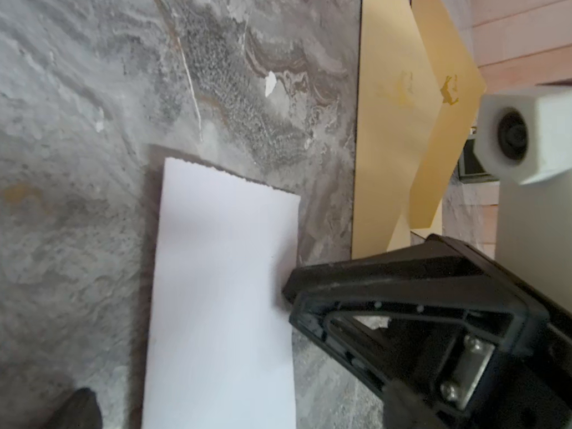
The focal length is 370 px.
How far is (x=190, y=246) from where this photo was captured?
12.4 centimetres

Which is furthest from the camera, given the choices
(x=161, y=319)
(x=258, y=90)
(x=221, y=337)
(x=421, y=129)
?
(x=421, y=129)

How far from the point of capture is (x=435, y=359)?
15.6 cm

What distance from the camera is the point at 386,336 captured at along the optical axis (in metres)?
0.175

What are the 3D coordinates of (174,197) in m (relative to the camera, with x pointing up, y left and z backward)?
(0.005, 0.037, -0.119)

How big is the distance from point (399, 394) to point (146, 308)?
0.071 meters

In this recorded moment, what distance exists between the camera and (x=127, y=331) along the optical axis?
0.104 metres

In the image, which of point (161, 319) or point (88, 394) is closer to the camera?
point (88, 394)

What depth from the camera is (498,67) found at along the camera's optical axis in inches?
27.56

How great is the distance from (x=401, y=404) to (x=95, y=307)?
0.078 metres

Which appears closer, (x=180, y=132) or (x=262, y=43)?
(x=180, y=132)

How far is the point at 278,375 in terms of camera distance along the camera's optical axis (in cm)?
16.6

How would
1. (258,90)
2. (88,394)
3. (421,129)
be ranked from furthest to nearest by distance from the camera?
(421,129) > (258,90) > (88,394)

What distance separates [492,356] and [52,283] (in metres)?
0.146

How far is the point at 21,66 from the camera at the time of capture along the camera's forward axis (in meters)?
0.080

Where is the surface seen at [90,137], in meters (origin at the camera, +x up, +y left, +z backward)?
(0.019, 0.053, -0.094)

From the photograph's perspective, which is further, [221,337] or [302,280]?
[302,280]

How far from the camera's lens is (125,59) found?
0.103m

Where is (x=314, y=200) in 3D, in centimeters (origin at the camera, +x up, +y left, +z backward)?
(0.7, -1.3, -19.6)

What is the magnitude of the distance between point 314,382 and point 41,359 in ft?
0.447

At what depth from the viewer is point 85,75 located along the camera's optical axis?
0.093 meters

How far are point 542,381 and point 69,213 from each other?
0.159 metres

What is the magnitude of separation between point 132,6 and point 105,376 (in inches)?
3.96
